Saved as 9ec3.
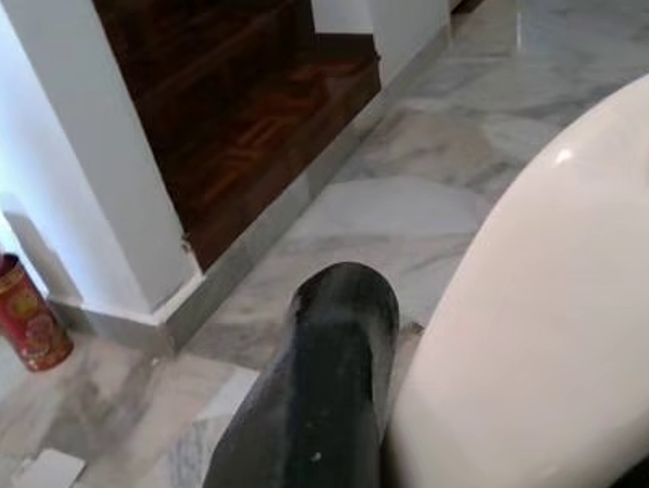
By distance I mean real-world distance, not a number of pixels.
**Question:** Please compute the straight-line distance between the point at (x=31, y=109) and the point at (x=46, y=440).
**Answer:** about 0.60 metres

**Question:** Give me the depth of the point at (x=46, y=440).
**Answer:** about 1.21 metres

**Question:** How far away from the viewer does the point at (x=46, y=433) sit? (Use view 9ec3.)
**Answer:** about 1.22 metres

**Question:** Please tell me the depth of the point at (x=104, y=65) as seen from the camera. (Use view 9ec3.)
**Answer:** about 1.11 metres

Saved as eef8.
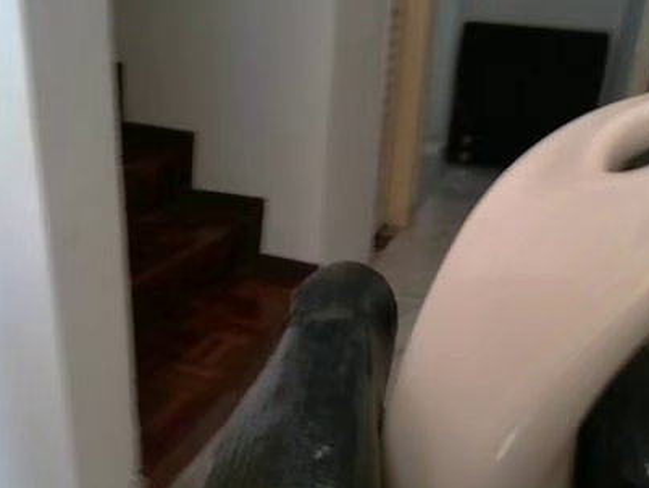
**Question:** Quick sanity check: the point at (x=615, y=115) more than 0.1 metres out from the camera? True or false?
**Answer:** false

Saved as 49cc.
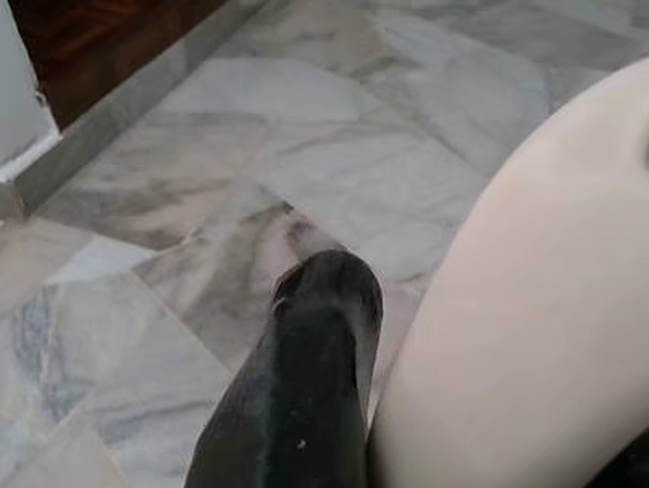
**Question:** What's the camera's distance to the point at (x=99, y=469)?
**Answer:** about 0.88 metres

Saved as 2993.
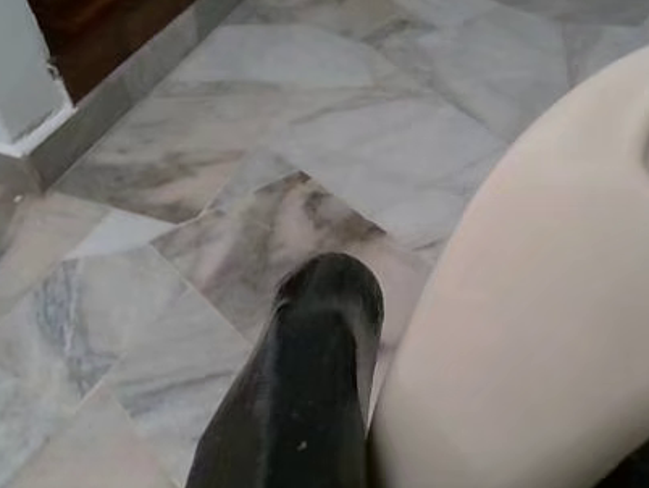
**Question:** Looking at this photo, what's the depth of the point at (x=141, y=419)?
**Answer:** about 0.91 metres

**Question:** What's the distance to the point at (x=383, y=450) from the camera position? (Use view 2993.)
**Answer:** about 0.07 metres

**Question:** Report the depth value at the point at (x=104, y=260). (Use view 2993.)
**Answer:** about 1.13 metres

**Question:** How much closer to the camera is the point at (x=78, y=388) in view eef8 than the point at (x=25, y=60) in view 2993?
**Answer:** 0.24 metres

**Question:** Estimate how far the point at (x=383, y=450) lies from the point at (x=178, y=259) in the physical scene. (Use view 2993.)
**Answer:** about 1.08 metres

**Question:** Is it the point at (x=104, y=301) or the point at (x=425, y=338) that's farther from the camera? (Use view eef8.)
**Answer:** the point at (x=104, y=301)

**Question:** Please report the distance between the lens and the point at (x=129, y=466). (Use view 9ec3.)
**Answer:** about 1.12 metres

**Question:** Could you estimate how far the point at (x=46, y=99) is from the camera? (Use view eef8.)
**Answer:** about 0.82 metres

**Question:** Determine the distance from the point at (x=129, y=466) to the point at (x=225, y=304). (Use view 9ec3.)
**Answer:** about 0.42 metres

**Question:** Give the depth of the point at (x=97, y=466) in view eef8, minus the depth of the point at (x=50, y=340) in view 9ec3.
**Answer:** -0.36 metres

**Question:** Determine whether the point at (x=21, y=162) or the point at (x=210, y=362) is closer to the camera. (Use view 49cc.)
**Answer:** the point at (x=210, y=362)

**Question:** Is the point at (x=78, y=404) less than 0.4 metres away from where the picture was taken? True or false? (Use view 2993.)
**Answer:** false

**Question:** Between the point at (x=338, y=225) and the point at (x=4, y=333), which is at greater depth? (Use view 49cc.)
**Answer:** the point at (x=338, y=225)

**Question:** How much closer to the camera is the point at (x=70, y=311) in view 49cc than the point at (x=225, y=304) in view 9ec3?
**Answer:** 0.34 metres

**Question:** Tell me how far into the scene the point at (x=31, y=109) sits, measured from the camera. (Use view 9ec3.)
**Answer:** about 1.06 metres

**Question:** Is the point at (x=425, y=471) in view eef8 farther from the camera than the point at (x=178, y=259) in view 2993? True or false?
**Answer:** false

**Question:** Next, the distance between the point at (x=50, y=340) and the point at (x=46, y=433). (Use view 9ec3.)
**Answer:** about 0.21 metres

